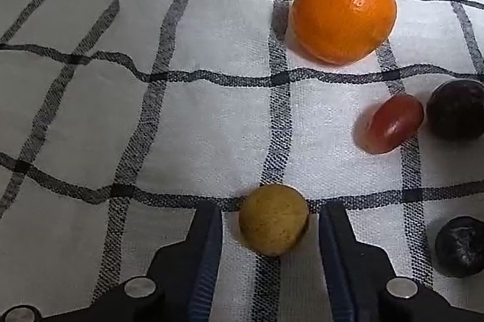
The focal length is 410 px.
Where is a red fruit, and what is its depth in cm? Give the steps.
Pixel: (390, 122)
Edges: (375, 105), (403, 143)
Span in pixels = √((403 - 375)² + (143 - 105)²) = 47 px
Real span ≈ 1.8 cm
Distance = focal length · real span / span in pixels = 410 · 1.8 / 47 = 15.7 cm
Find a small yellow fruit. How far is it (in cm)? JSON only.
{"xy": [274, 221], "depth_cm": 11.9}
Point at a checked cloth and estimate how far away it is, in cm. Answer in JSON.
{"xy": [76, 122], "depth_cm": 15.1}
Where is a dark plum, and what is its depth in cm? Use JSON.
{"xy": [459, 108], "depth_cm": 14.8}
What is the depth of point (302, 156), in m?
0.150
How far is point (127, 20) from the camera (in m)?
0.186
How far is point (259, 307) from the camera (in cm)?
11.7
